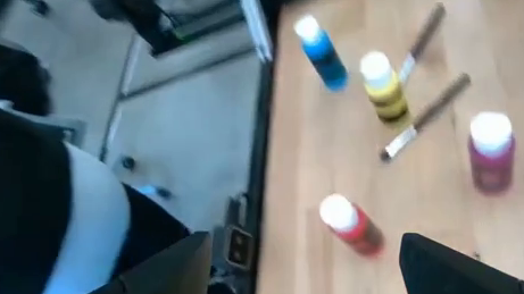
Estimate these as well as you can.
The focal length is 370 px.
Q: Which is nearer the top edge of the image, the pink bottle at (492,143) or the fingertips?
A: The pink bottle at (492,143).
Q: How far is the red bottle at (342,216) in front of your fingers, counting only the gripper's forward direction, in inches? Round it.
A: 7 inches.
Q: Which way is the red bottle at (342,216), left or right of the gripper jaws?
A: Right.
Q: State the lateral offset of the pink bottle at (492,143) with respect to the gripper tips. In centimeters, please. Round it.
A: Right by 15 centimeters.
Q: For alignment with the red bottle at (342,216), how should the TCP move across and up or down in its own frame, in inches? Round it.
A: Right by 2 inches, down by 3 inches.
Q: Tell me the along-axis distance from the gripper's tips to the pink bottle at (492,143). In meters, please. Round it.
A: 0.17 meters.
